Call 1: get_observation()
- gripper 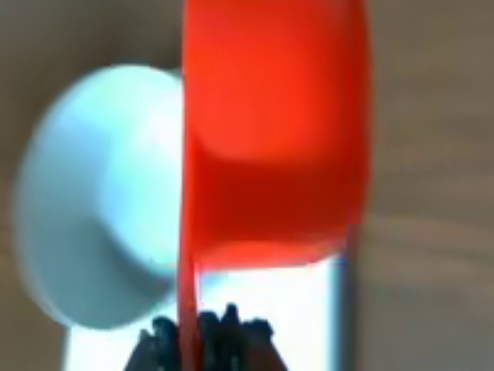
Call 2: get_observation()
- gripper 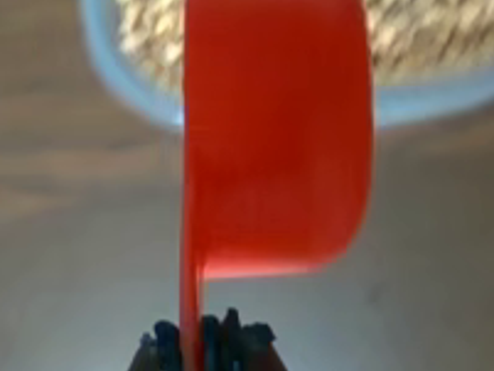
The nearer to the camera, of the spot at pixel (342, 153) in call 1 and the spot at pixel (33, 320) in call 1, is the spot at pixel (342, 153) in call 1.
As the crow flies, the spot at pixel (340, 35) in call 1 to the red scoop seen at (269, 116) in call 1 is 1.4 centimetres.
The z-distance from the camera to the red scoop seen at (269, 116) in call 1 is 9.5 centimetres.
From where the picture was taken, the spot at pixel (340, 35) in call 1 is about 9.9 centimetres away.
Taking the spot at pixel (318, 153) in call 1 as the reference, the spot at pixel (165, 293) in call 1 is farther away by 28.6 centimetres.
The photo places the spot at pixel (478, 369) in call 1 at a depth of 34.1 centimetres.
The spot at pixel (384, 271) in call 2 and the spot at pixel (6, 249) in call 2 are 16.4 centimetres apart.
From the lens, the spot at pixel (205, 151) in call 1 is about 9.3 centimetres away.
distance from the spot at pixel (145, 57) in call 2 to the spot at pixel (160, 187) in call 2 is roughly 8.2 centimetres
